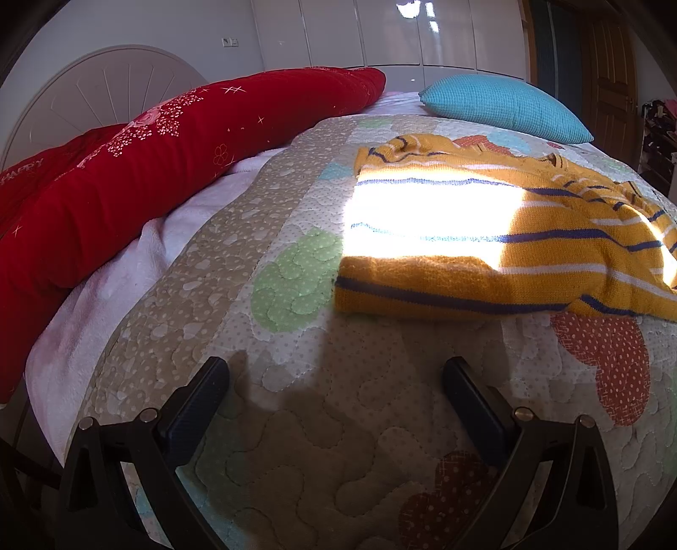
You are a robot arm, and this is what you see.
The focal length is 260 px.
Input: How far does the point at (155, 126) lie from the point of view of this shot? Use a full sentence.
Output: From where the picture was taken, the point at (155, 126) is about 23.8 cm away.
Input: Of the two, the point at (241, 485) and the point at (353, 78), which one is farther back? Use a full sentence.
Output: Of the point at (241, 485) and the point at (353, 78), the one farther from the camera is the point at (353, 78).
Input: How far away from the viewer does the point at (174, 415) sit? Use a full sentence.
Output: The z-distance from the camera to the point at (174, 415) is 6.5 cm.
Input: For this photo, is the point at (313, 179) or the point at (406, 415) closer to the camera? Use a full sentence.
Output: In the depth comparison of the point at (313, 179) and the point at (406, 415), the closer one is the point at (406, 415).
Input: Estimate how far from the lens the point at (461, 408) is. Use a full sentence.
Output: Measured from the camera, the point at (461, 408) is 8.3 cm away.
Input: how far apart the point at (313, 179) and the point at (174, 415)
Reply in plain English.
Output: Straight-line distance, the point at (313, 179) to the point at (174, 415): 25.4 cm.
